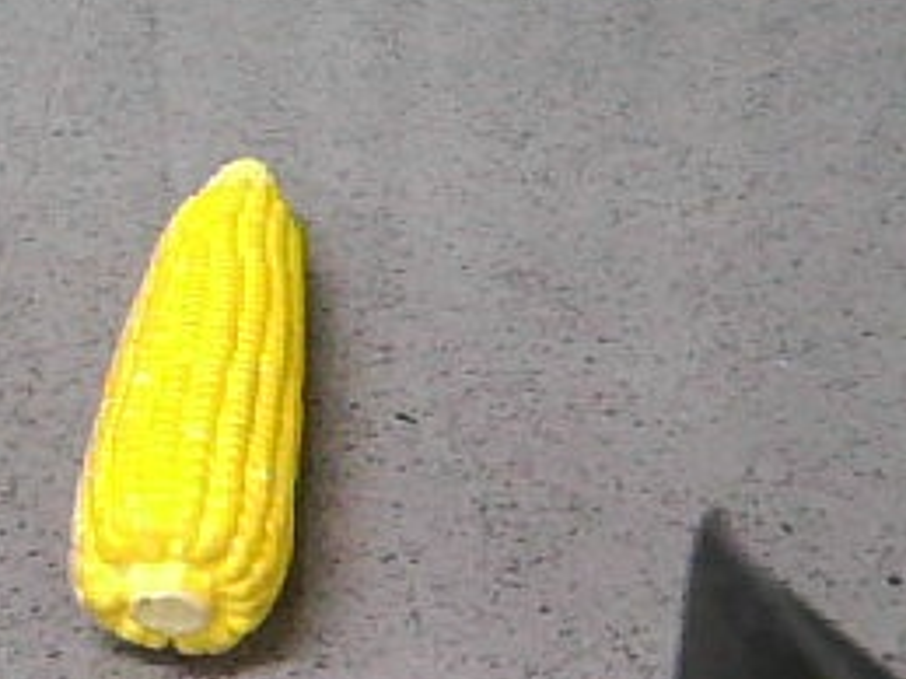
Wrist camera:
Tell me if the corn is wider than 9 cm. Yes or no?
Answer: no
